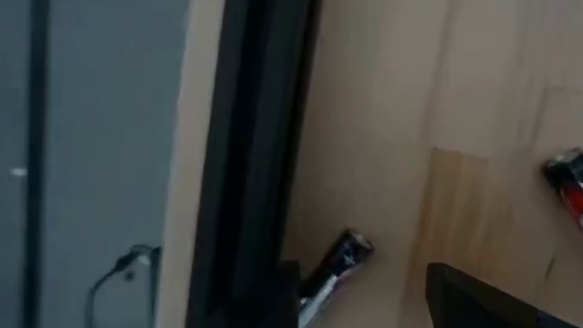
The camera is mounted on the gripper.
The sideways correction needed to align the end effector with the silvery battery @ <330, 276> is 1 centimetre left.
